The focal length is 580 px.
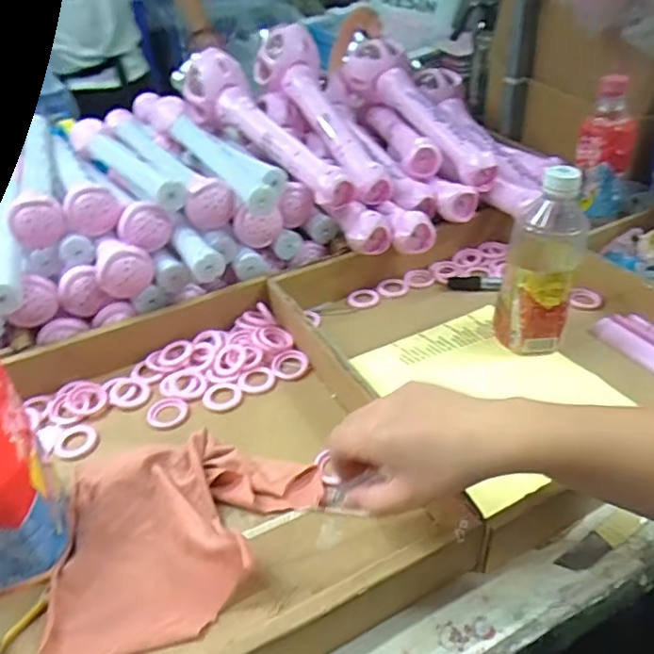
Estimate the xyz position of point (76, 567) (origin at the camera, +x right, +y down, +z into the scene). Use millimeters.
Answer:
(-180, 174, 417)

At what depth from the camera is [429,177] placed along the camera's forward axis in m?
0.75

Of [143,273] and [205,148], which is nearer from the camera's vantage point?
[143,273]

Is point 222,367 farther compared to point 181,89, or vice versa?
point 181,89

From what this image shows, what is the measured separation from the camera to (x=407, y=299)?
2.308 feet

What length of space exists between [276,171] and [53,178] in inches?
10.87

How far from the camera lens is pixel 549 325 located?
0.58 metres

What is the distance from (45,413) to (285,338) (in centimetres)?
24.5

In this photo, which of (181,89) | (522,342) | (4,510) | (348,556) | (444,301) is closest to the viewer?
(4,510)

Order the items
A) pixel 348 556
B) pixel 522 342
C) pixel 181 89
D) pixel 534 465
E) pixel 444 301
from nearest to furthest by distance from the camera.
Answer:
1. pixel 534 465
2. pixel 348 556
3. pixel 522 342
4. pixel 444 301
5. pixel 181 89

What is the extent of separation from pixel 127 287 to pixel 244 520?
0.872 feet

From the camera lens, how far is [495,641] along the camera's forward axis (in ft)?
1.25

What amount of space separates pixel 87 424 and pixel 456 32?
1285 millimetres

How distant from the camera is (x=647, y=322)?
24.61 inches

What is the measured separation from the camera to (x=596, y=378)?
57.5 centimetres

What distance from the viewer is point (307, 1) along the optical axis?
1835 mm

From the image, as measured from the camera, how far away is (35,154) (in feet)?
2.36

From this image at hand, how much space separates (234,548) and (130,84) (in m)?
1.47

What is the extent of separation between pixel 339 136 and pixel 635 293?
393 millimetres

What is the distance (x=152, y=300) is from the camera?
2.037ft

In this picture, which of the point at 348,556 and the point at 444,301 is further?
the point at 444,301

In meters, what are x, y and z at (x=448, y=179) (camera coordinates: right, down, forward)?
(0.155, -0.189, 0.741)

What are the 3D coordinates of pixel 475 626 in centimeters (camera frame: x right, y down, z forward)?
(10.0, 20.2, 39.1)
